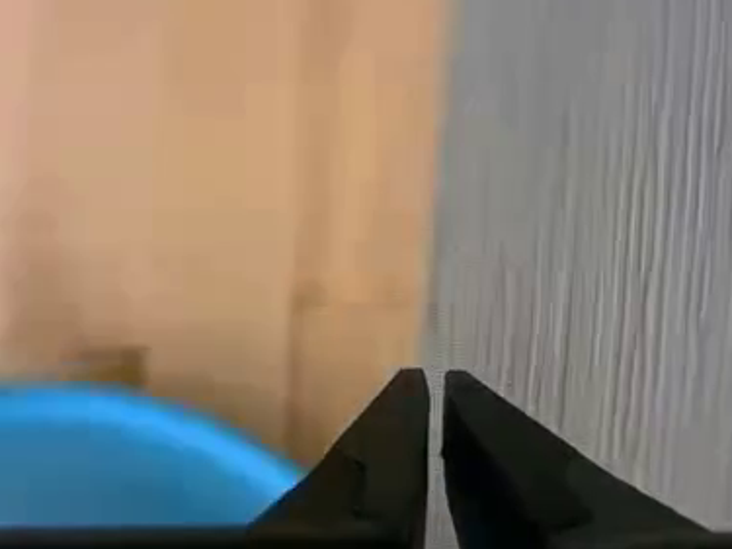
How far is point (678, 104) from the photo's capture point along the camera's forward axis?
20.4 cm

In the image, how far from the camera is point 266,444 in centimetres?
20.4

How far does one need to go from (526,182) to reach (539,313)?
0.043 meters

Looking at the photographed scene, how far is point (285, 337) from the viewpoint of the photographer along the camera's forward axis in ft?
0.675

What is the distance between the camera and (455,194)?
0.676 feet

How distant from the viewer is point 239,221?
20.9 centimetres

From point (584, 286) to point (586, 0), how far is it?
9.4cm

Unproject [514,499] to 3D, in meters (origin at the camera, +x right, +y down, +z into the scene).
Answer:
(0.015, 0.023, 0.065)

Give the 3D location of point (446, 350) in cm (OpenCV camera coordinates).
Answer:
(2.6, 2.5, 20.3)

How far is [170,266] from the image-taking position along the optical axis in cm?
20.9

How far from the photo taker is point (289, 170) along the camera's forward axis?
209 millimetres

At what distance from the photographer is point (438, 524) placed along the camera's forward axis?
0.199 m

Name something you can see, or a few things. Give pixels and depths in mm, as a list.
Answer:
- plate [0, 475]: 197 mm

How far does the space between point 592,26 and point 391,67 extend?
0.221 feet

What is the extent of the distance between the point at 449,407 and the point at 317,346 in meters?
0.118
